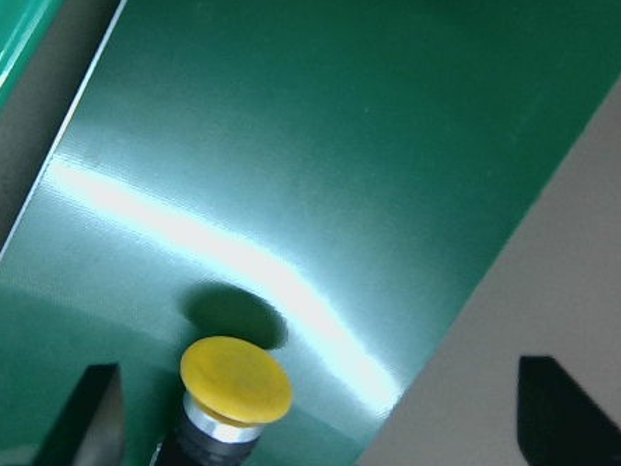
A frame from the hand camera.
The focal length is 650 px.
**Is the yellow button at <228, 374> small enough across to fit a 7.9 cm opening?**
yep

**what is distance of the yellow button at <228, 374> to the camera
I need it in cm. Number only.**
21.1

